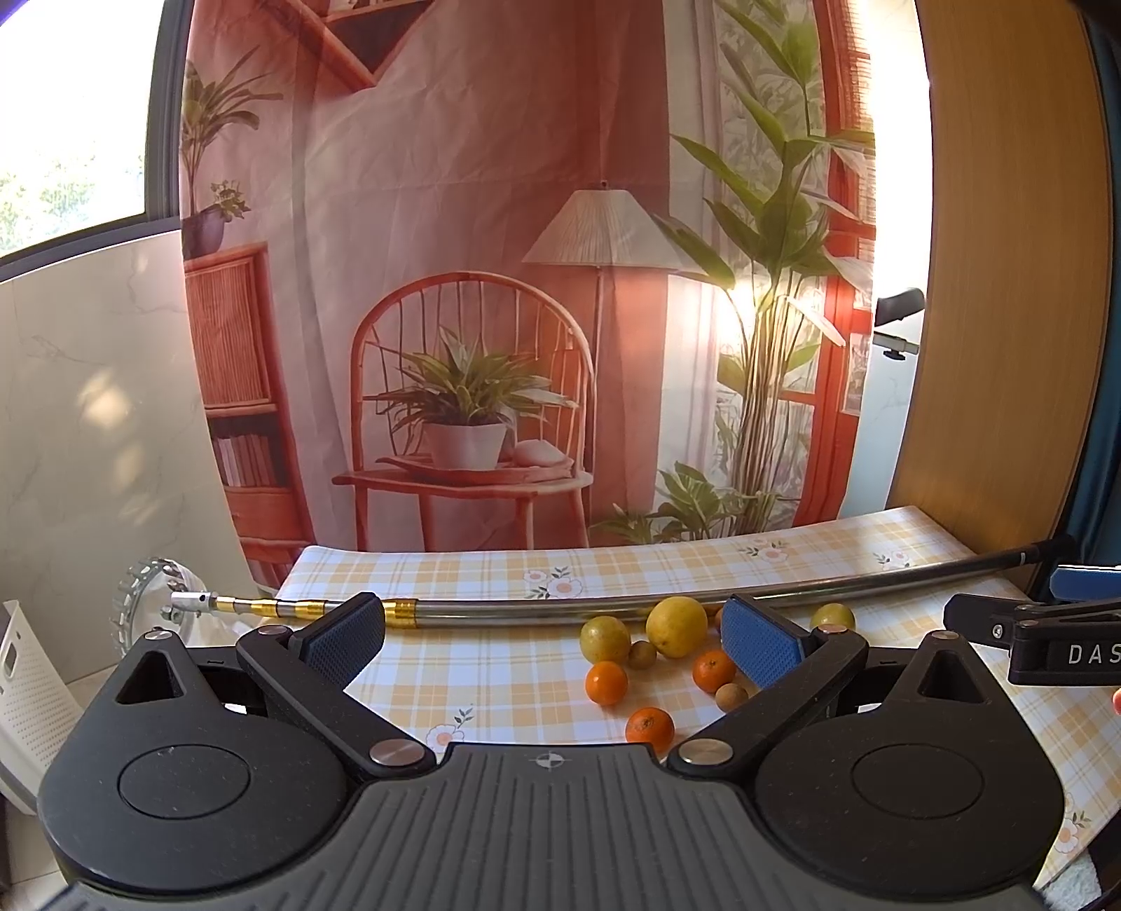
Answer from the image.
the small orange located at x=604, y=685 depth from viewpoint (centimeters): 40
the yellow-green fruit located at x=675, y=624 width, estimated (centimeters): 6
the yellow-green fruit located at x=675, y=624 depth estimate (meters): 0.44
